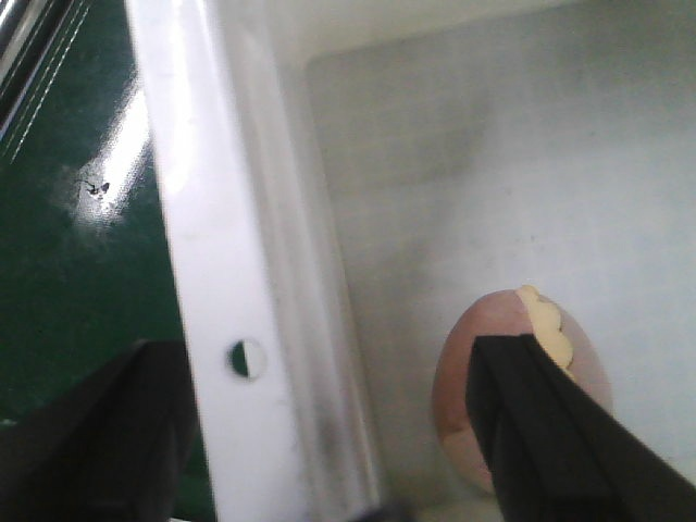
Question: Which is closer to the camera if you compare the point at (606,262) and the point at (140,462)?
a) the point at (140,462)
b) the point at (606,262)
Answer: a

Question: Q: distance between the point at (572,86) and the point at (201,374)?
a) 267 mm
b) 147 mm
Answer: a

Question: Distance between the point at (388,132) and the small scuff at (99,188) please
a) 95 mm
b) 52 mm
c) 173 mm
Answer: c

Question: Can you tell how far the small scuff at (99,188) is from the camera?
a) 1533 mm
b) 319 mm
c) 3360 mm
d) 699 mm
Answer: b

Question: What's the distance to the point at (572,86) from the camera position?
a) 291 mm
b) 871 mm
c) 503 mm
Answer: a

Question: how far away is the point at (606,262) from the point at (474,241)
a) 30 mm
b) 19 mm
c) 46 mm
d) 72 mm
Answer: d

